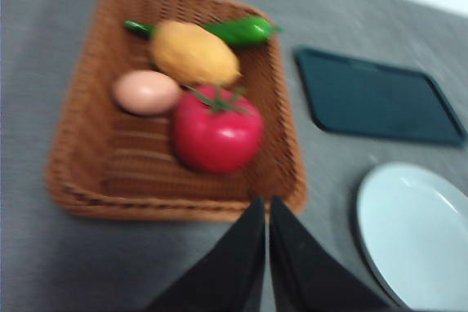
depth to the green pepper seen at (239, 30)	42 cm
the wicker basket seen at (86, 141) distance from viewpoint	29 cm
distance from fingertips to the orange fruit seen at (193, 53)	27 cm
the egg seen at (147, 93) lateral offset from the fingertips	left 11 cm
hand lateral shift for the wicker basket seen at (86, 141)	left 14 cm
the glossy red tomato seen at (216, 131) fingertip range	18 cm
approach-axis distance from the jaw tips to the egg seen at (147, 93)	22 cm
L/R of the green pepper seen at (239, 30) w.r.t. gripper	left
